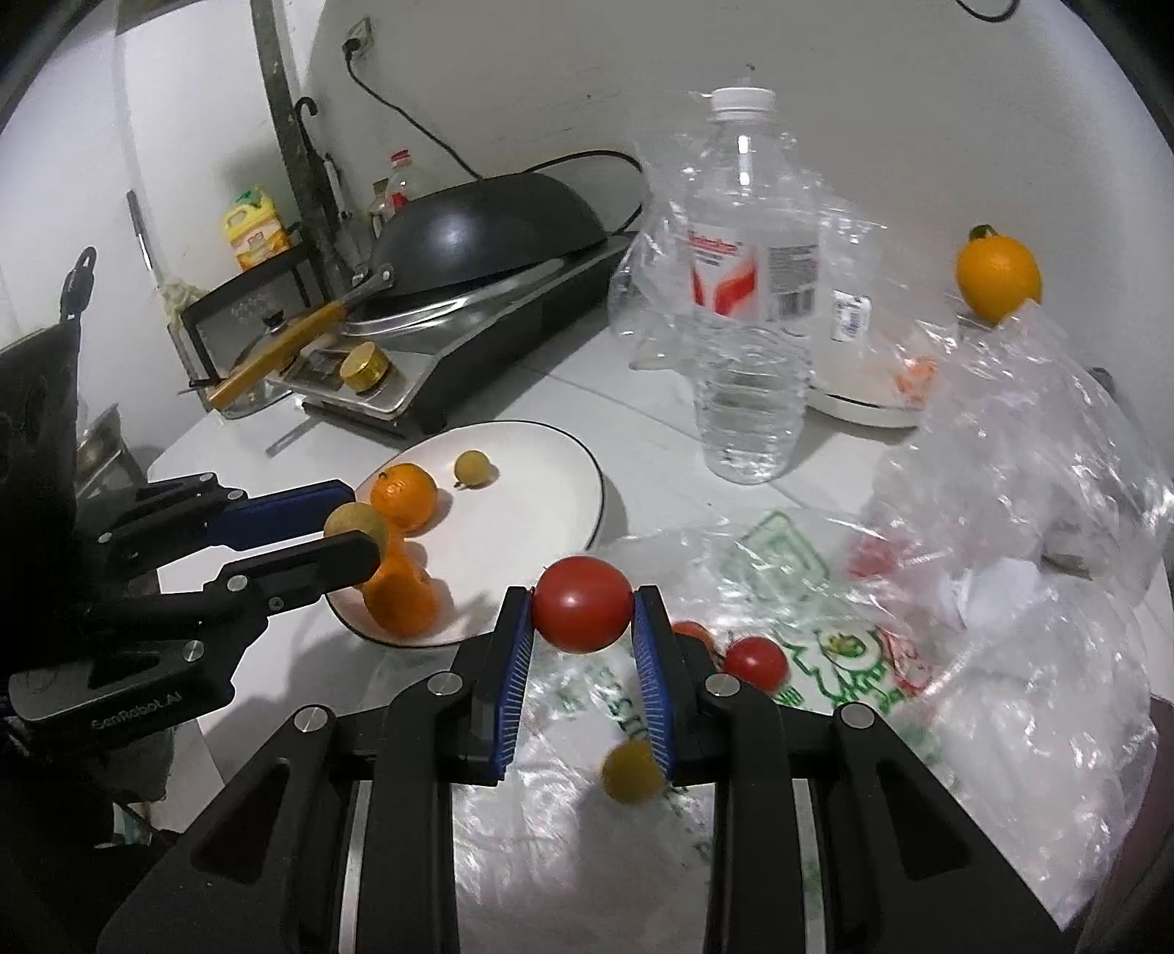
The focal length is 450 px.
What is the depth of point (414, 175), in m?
0.578
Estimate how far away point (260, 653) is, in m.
0.226
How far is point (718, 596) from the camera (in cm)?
20.3
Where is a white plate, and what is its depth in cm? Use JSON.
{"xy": [495, 538], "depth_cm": 26.4}
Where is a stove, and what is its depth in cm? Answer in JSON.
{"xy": [450, 346], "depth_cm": 32.0}
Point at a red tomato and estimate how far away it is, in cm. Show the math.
Pixel: (580, 594)
Edges: (583, 555), (583, 652)
Apparent size = 652 - 555 = 97 px
True size ≈ 2.6 cm
Depth = focal length * true size / apparent size = 450 * 2.6 / 97 = 12.1 cm
